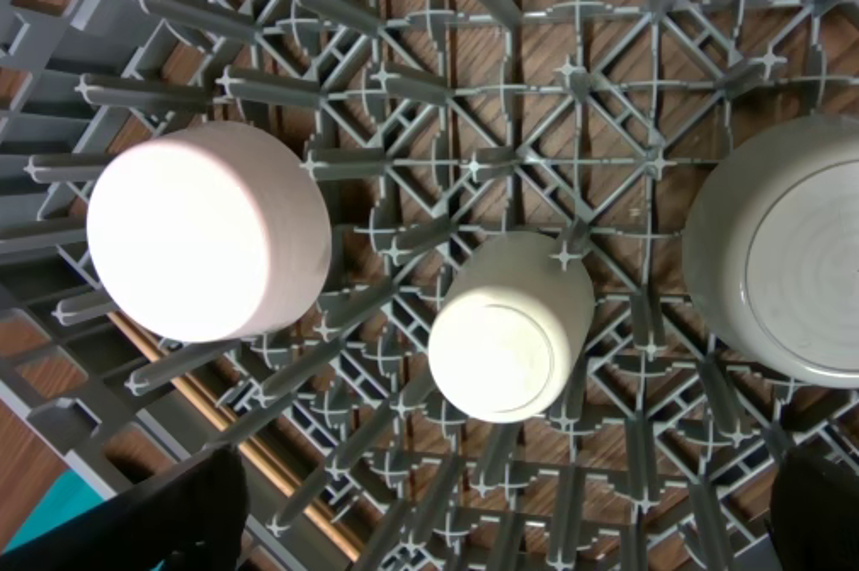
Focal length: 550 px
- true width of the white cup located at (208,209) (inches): 4.4
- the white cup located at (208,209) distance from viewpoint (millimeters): 253
